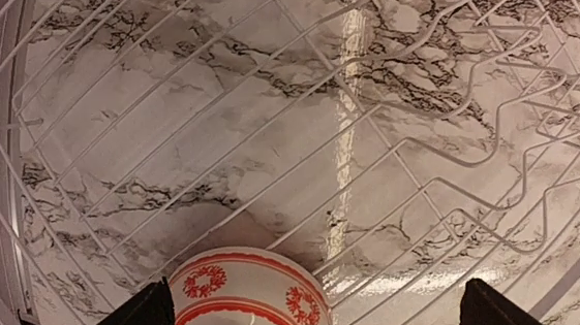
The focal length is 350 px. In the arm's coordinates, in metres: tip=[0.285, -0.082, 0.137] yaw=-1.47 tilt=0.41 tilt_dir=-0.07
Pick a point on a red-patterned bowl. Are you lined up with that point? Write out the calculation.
Red-patterned bowl: pixel (249, 307)
Spot straight below the gripper: (301, 199)
Error right in the image ≈ -0.030 m
Error up in the image ≈ -0.042 m
Image right, in the arm's axes = (cos(yaw), sin(yaw)) = (cos(-1.47), sin(-1.47)) = (0.101, -0.995)
Image up, in the arm's axes = (-sin(yaw), cos(yaw)) = (0.995, 0.101)
Move = error right · image right + error up · image up = -0.030 · (0.101, -0.995) + (-0.042) · (0.995, 0.101) = (-0.045, 0.026) m
Target = tip + move = (0.285, -0.082) + (-0.045, 0.026) = (0.240, -0.056) m
Distance to move = √((-0.045)² + 0.026²) = 0.052 m
Lined up (within 0.02 m)? 0.052 ≥ 0.02, so no
